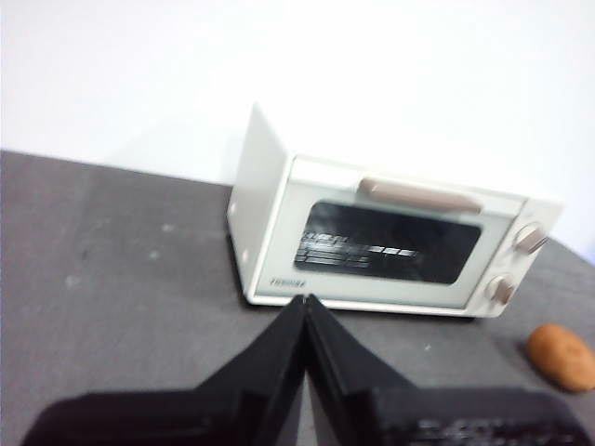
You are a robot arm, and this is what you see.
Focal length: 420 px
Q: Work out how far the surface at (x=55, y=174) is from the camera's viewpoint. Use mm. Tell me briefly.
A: Roughly 638 mm from the viewpoint.
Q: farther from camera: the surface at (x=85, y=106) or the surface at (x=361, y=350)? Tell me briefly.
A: The surface at (x=85, y=106) is deeper.
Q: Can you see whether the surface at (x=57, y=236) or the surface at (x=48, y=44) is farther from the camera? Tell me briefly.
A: Looks like the surface at (x=48, y=44).
